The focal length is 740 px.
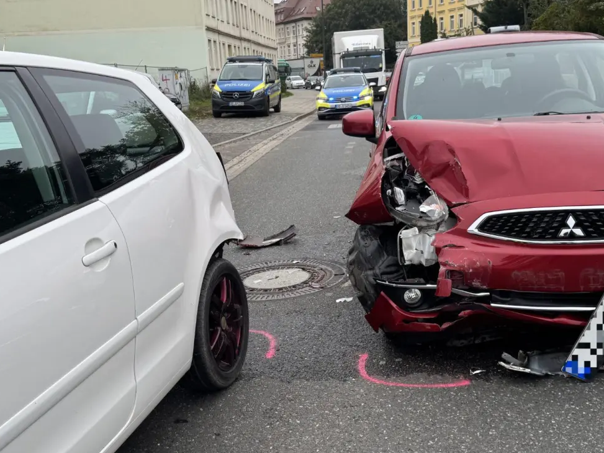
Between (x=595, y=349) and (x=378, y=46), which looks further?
(x=378, y=46)

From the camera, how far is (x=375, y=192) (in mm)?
3737

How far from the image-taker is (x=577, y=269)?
121 inches

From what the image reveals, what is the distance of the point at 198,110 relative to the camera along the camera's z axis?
31.1 meters

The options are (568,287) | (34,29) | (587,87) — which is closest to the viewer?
(568,287)

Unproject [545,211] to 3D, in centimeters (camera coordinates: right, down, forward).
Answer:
(105, -6, 313)

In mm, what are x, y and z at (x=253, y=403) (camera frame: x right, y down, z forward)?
(-222, 816, 3399)

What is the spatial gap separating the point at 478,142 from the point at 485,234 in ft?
2.08

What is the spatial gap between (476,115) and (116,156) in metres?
2.43

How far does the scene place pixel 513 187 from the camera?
3257 millimetres

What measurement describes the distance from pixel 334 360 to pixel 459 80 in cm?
217

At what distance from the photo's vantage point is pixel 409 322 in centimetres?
339

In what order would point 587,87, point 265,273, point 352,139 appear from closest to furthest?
point 587,87
point 265,273
point 352,139

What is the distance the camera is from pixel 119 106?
323 centimetres

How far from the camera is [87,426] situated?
2.26 m

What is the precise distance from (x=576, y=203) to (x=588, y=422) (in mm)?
920

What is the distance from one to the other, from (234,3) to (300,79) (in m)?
12.6

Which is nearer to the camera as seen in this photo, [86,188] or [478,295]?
[86,188]

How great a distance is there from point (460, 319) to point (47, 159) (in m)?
1.86

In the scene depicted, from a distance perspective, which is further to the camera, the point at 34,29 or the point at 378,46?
the point at 34,29

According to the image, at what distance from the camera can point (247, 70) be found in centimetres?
2798

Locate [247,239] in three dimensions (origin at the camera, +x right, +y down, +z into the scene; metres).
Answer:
(-0.51, 0.13, 6.96)

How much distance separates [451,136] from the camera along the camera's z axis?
12.3ft
